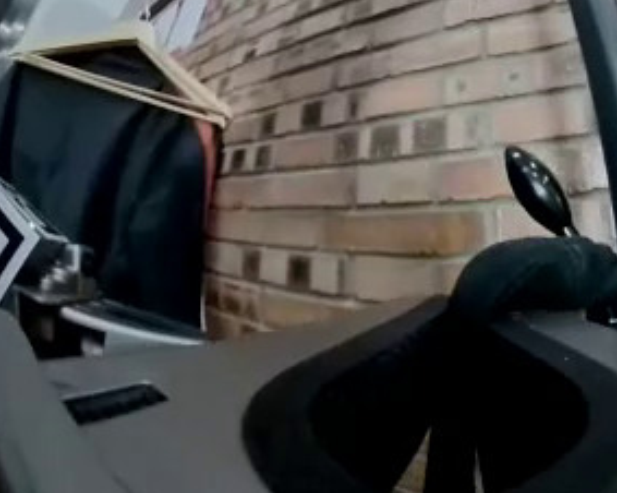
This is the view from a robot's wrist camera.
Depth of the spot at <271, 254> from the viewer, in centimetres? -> about 60.0 centimetres
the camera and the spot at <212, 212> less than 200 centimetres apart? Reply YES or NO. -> YES
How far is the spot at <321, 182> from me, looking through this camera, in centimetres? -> about 52.3 centimetres
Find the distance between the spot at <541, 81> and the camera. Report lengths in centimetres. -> about 28.1 centimetres
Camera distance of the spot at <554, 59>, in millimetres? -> about 266 millimetres
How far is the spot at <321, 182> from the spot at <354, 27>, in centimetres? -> about 27.6 centimetres
